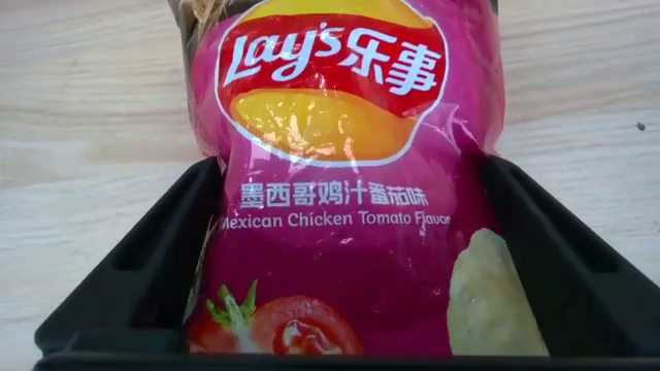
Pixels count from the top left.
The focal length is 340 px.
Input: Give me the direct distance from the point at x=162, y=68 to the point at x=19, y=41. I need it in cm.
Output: roughly 12.7 centimetres
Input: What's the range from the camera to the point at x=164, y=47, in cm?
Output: roughly 21.2 centimetres
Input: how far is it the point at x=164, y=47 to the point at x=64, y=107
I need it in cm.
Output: roughly 7.1 centimetres
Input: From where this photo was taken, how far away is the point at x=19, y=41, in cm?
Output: roughly 23.9 centimetres
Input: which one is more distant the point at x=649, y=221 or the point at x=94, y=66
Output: the point at x=94, y=66
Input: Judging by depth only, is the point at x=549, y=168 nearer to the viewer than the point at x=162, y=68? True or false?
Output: true
